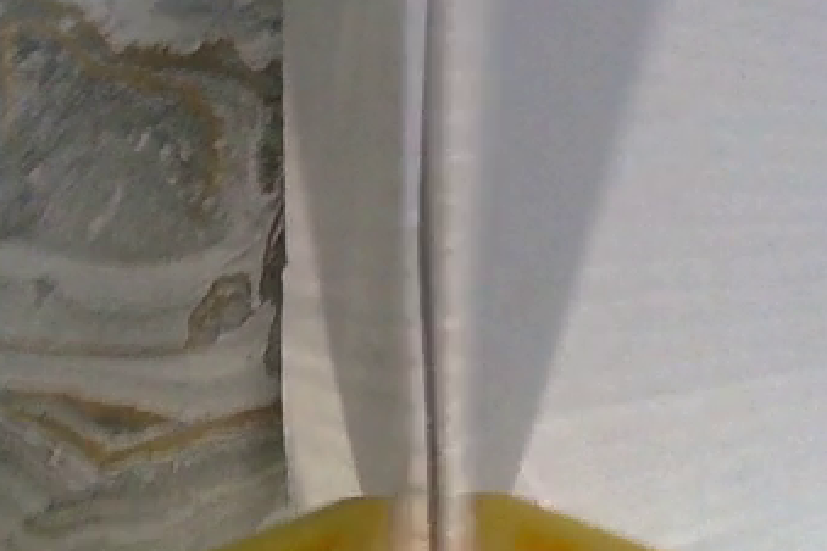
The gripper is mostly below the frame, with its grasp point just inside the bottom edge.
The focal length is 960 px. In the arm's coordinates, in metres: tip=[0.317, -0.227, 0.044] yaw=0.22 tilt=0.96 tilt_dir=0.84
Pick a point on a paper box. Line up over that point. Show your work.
Paper box: at (784, 169)
Going straight down, the gripper lands at: (234, 495)
Gap right in the image ~ 0.061 m
Gap up in the image ~ 0.040 m
Image right, in the arm's axes = (cos(yaw), sin(yaw)) = (cos(0.22), sin(0.22)) = (0.976, 0.218)
Image up, in the arm's axes = (-sin(yaw), cos(yaw)) = (-0.218, 0.976)
Move = gap right * image right + gap up * image up = 0.061 * (0.976, 0.218) + 0.040 * (-0.218, 0.976) = (0.051, 0.052) m
Goal = tip + move = (0.317, -0.227) + (0.051, 0.052) = (0.368, -0.175) m
Distance to move = sqrt(0.051**2 + 0.052**2) = 0.073 m
Lined up before the move (within 0.02 m)? 0.073 >= 0.02, so no
